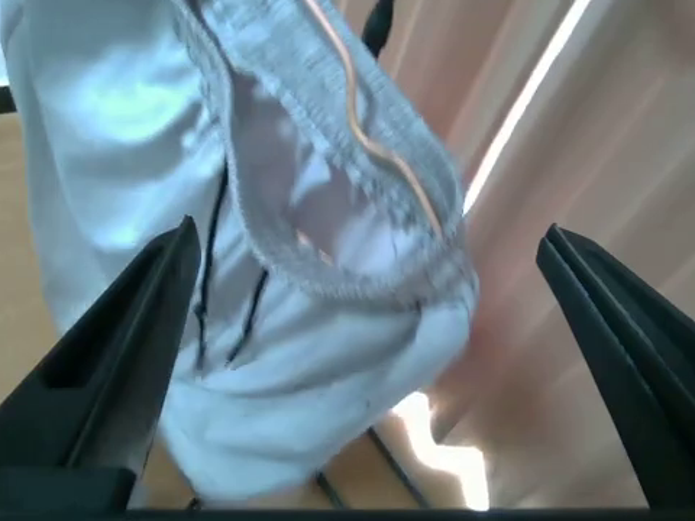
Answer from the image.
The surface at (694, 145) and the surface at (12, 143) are 1.611 meters apart.
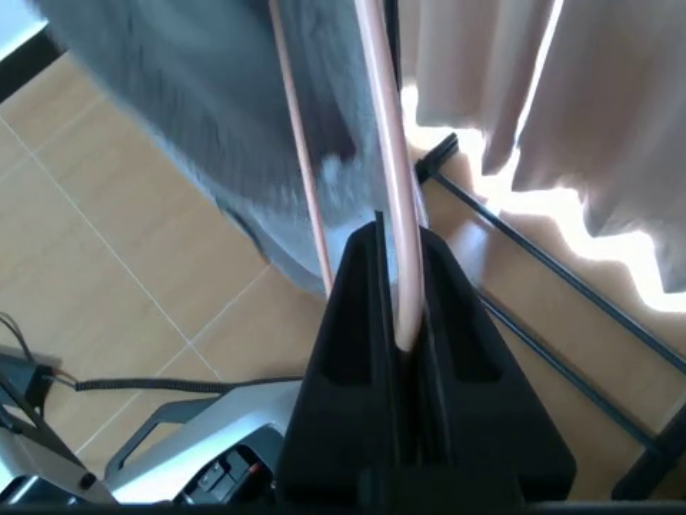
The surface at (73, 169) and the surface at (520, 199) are 1.182 meters apart.
